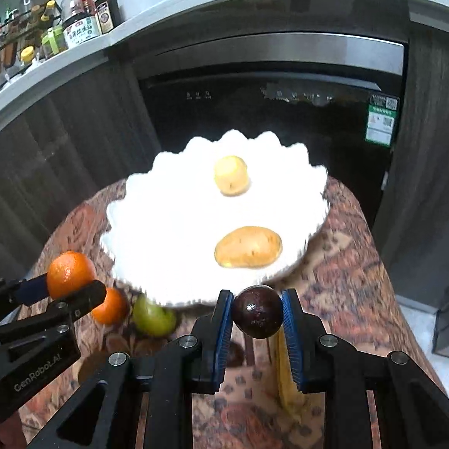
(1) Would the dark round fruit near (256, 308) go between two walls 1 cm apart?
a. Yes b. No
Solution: b
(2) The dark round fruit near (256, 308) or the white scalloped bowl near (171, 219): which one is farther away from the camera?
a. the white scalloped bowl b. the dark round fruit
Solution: a
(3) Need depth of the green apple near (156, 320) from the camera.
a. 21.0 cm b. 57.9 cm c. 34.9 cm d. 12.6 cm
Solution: a
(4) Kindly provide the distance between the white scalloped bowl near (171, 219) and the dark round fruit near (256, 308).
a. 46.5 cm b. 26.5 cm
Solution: b
